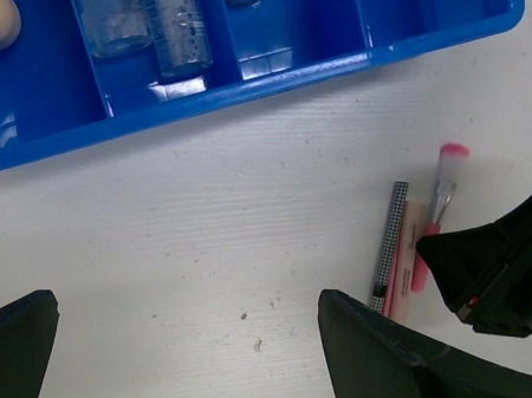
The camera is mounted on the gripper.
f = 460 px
**Measure the sideways offset of the blue tray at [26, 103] from the jaws.
A: left by 4 inches B: right by 4 inches**
A

**how far in front of the tool tip is the blue tray, along the approach
A: 4 inches B: 3 inches C: 8 inches D: 13 inches**
C

